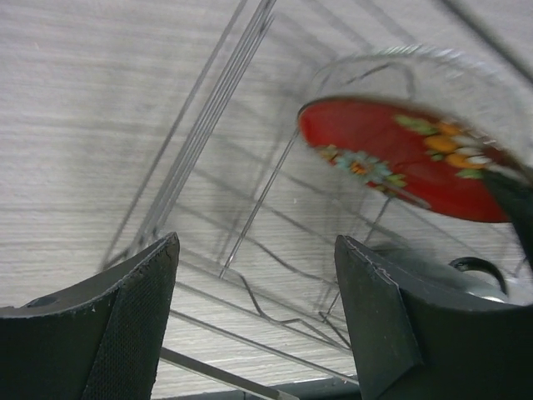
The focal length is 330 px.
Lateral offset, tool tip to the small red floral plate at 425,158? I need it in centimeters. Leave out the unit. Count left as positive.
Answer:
-10.3
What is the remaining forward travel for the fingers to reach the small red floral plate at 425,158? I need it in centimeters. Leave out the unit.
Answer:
6.9
